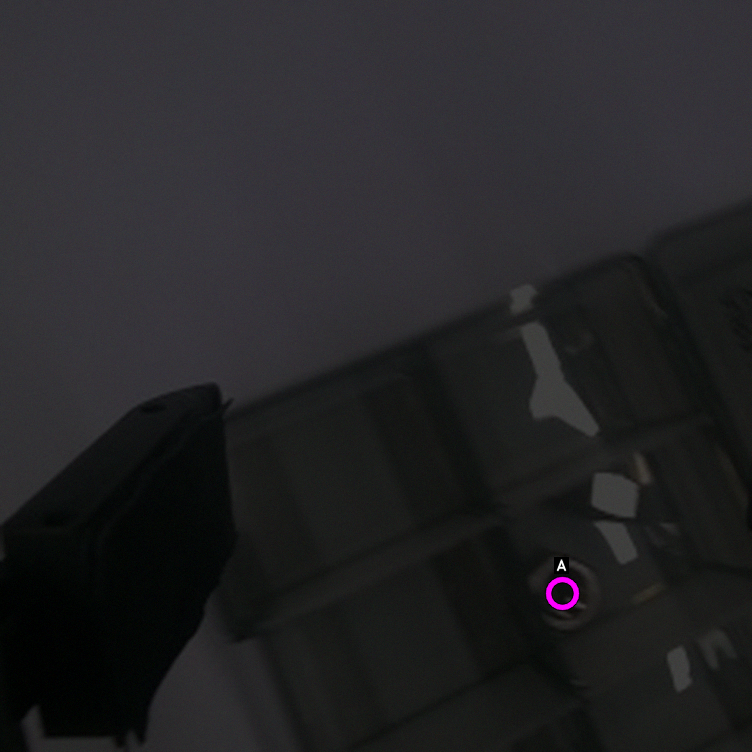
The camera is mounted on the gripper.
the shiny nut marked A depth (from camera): 8.1 inches
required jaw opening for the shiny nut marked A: 0.7 inches
